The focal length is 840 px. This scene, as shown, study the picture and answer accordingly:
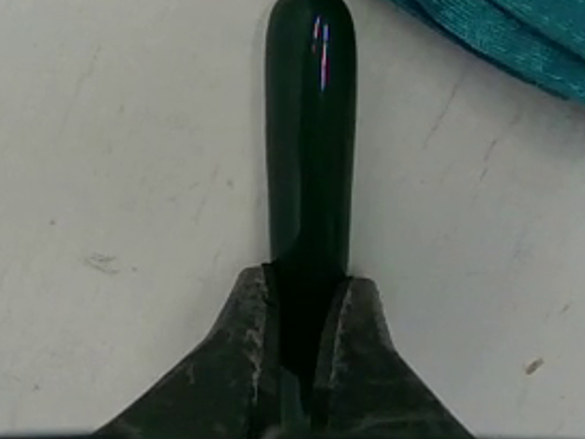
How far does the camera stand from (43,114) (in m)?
0.15

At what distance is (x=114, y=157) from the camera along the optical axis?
15.4cm

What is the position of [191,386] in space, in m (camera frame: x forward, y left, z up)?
(0.095, 0.011, -0.019)

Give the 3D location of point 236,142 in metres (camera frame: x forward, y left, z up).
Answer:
(0.149, 0.010, 0.014)

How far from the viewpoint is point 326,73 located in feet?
0.45

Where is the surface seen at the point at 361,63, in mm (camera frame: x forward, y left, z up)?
(142, -12, 27)

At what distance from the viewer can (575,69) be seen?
0.386ft

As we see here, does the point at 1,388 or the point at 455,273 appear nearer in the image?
the point at 455,273

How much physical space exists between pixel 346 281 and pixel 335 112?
2.8 centimetres

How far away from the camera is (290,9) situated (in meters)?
0.14

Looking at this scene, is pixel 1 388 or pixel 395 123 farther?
pixel 1 388

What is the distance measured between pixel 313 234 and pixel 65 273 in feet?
0.16

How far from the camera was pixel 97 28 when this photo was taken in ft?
0.49

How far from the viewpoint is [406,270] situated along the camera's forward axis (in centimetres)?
14.9

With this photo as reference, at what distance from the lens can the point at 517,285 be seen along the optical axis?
147mm

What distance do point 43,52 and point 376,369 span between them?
8.9cm

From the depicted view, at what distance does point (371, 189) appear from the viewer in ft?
0.48

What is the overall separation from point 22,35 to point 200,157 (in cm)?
3.8

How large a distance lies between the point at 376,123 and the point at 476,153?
0.02m

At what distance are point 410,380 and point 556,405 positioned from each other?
0.220 feet

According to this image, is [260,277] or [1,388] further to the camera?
[1,388]
